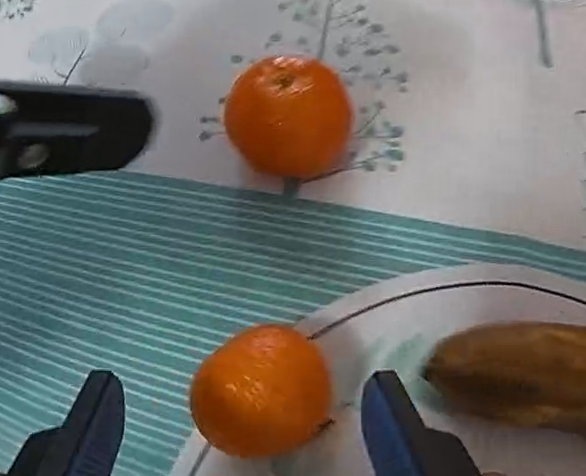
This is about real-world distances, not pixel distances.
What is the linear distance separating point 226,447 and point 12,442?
3.49 inches

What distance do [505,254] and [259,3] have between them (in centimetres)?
17.0

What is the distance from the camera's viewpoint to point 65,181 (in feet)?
0.72

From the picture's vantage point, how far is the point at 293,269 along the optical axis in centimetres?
18.8

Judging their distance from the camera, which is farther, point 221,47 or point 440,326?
point 221,47

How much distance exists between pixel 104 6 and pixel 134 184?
13.0 centimetres

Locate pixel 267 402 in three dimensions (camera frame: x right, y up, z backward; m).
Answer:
(-0.006, -0.043, -0.137)

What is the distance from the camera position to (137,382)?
0.17 meters

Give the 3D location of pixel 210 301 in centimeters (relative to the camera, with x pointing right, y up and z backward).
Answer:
(-2.8, -2.2, -18.6)

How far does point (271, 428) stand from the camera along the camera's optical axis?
5.39 inches

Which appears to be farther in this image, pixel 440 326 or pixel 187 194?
pixel 187 194

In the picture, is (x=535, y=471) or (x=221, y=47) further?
(x=221, y=47)

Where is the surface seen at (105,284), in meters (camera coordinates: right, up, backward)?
(-0.069, -0.017, -0.194)

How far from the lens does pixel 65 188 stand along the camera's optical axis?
0.710 ft

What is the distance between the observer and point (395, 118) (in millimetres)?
211

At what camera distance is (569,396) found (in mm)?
130

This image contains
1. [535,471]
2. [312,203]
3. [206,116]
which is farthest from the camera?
[206,116]

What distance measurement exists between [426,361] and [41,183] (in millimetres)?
174

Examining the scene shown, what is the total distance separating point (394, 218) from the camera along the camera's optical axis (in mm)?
192

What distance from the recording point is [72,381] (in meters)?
0.18

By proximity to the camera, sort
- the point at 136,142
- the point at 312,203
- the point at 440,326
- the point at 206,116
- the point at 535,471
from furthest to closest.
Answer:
the point at 206,116, the point at 312,203, the point at 440,326, the point at 535,471, the point at 136,142

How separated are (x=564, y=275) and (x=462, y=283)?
1.49 inches

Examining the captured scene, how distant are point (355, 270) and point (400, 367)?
37 millimetres
